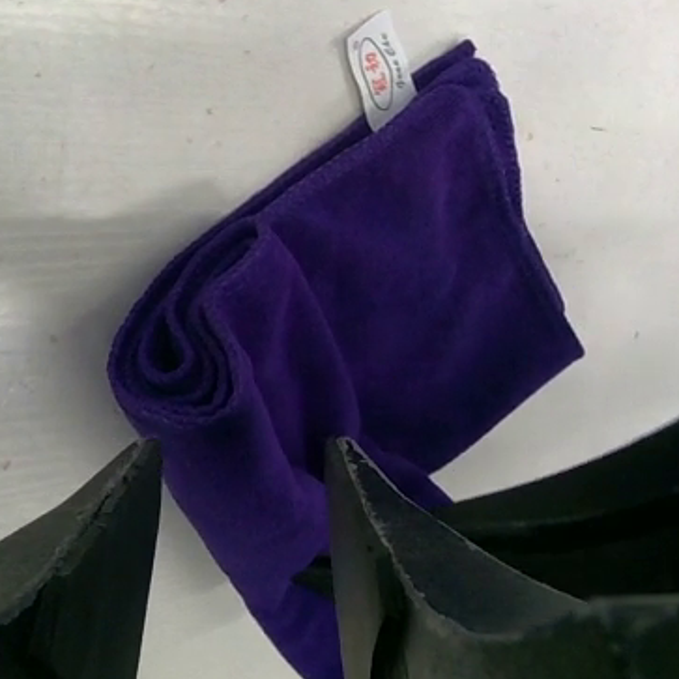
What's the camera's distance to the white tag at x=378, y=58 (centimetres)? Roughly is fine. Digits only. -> 24
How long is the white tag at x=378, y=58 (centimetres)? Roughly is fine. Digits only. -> 3
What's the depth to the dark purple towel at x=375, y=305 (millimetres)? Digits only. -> 259
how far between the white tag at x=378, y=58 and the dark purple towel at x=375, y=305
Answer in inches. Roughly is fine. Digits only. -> 3
